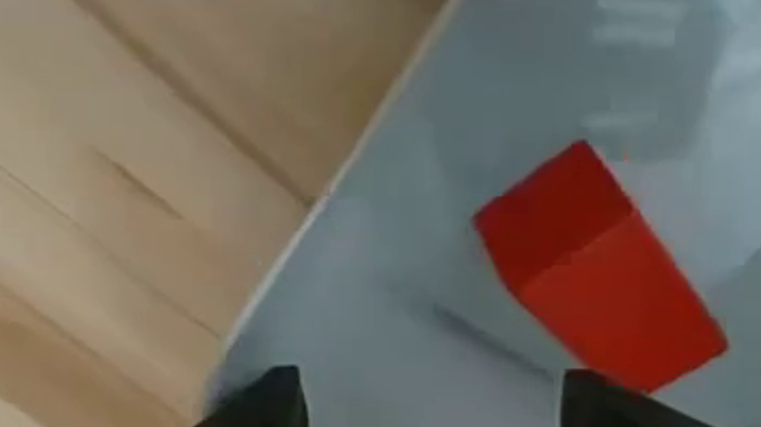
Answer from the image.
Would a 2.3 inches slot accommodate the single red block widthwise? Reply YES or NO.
YES

